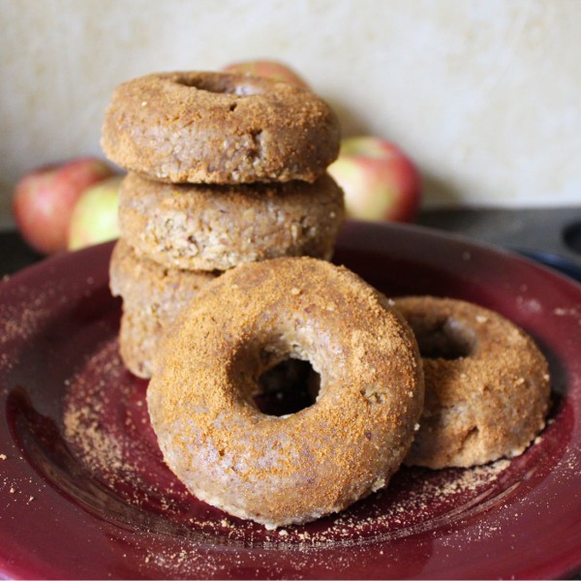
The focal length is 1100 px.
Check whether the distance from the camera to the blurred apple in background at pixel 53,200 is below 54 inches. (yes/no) Yes.
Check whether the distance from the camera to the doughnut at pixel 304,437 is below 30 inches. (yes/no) Yes.
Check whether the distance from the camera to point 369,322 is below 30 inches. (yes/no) Yes.
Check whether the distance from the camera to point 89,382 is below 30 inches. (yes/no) Yes.
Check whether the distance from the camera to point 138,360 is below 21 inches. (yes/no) Yes.
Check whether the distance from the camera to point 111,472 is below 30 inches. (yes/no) Yes.
